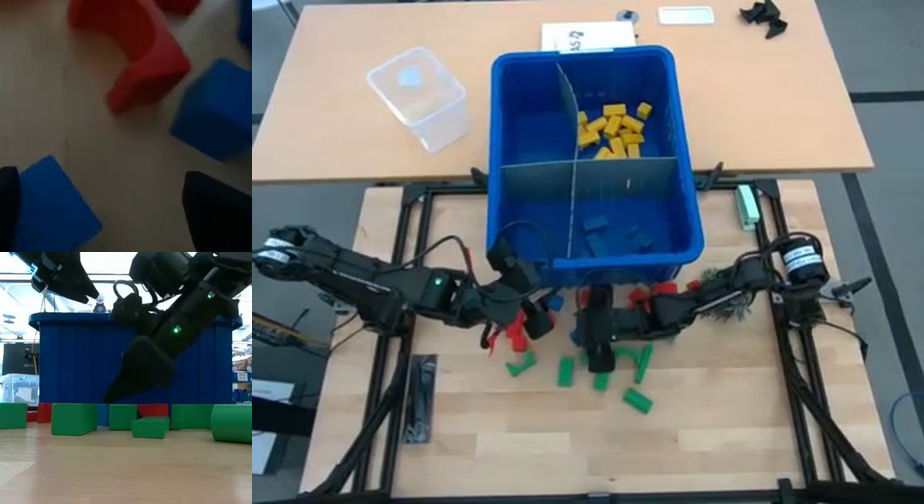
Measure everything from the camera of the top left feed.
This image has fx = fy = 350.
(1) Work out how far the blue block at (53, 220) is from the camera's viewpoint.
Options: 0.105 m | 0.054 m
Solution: 0.105 m
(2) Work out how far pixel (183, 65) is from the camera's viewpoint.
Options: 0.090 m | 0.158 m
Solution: 0.158 m
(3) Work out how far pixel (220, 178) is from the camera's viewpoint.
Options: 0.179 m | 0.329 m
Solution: 0.179 m
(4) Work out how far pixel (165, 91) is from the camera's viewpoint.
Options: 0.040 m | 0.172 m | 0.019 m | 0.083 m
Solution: 0.172 m
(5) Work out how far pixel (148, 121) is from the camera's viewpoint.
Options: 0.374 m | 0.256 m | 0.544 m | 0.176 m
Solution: 0.176 m
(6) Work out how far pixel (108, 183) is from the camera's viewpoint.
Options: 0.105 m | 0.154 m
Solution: 0.154 m
